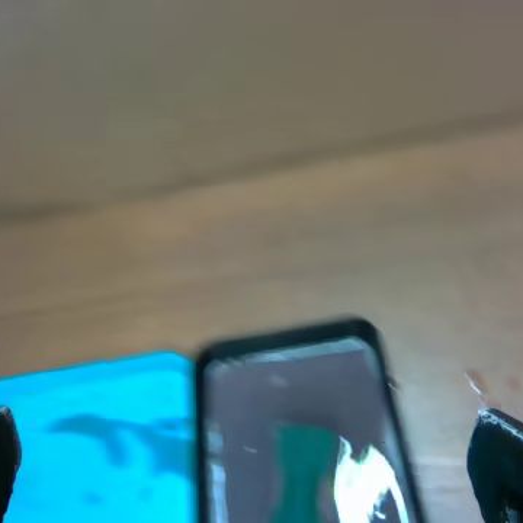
Question: find the forward offset of the light blue plate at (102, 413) from the fingertips along the approach axis
(A) 0.188 metres
(B) 0.314 metres
Answer: (B) 0.314 metres

Question: Left of the end effector or right of it, where's the light blue plate?
(A) right
(B) left
Answer: (B) left

